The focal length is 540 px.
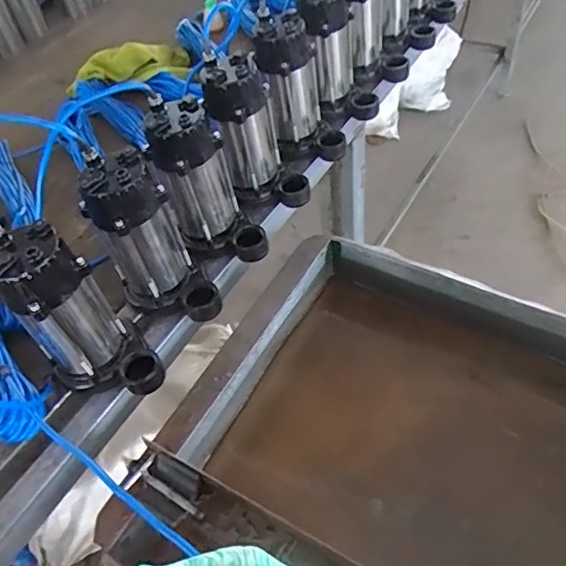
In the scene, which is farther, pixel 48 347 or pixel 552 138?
pixel 552 138

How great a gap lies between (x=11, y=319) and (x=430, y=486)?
664mm

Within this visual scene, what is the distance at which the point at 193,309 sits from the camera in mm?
776

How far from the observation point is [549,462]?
0.73 metres

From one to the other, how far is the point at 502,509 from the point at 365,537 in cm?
19.1

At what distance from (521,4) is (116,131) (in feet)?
6.37

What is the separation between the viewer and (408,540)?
29.48 inches

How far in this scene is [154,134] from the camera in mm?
740

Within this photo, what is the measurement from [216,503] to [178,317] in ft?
0.94

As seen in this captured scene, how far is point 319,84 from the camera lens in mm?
1031

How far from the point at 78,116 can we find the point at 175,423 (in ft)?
2.21

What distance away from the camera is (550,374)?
3.062 feet

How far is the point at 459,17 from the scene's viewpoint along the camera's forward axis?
2416 mm

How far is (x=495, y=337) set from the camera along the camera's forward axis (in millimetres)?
967

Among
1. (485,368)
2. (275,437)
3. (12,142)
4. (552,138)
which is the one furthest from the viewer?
(552,138)

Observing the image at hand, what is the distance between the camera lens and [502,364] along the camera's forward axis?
96.7 centimetres

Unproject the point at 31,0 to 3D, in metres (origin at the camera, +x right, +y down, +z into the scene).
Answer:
(-0.681, -0.766, 1.454)

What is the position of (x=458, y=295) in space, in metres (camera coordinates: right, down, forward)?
(0.265, 0.019, 0.807)

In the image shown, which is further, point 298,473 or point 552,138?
point 552,138

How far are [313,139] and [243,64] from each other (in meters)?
0.23

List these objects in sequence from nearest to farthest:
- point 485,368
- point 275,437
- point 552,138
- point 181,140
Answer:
point 181,140 < point 275,437 < point 485,368 < point 552,138

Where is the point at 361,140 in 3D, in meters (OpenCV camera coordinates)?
(0.174, -0.316, 1.187)

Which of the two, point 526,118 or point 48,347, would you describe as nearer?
point 48,347
